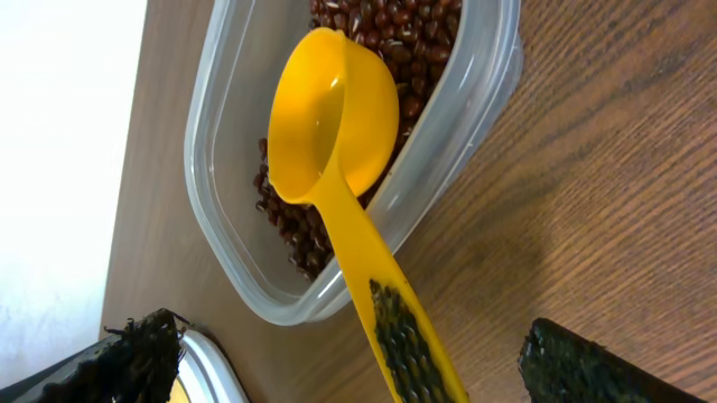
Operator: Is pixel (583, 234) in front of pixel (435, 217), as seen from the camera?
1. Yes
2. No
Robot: 1
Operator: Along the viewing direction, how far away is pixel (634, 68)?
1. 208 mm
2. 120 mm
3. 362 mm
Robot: 2
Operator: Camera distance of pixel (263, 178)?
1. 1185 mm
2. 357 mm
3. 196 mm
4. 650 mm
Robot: 3
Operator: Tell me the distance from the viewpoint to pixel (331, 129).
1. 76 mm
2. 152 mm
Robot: 2
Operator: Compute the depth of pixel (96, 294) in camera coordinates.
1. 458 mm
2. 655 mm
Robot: 2
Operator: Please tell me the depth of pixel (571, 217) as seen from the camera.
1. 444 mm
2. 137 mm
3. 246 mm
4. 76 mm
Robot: 2
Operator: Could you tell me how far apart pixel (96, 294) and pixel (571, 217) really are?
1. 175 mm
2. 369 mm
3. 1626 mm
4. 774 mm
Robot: 4
